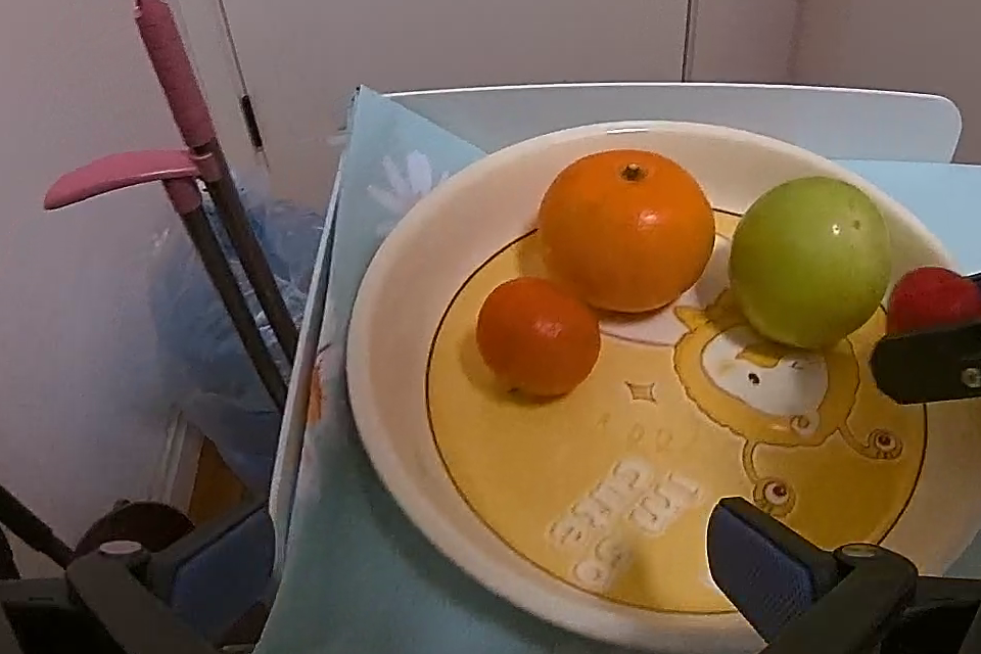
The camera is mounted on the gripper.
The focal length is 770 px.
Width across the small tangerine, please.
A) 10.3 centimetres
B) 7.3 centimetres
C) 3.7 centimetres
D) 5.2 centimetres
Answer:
C)
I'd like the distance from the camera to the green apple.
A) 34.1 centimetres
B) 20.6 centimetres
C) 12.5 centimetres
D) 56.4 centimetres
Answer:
B)
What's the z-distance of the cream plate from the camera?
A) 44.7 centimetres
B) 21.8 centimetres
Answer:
B)
